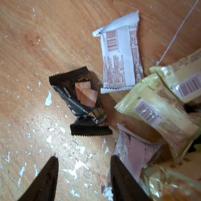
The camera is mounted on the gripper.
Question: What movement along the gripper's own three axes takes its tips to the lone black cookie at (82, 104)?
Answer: 0.1 in left, 1.2 in up and 1.6 in forward to reach the lone black cookie at (82, 104).

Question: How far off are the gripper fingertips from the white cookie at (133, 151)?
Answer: My estimate: 2.1 in.

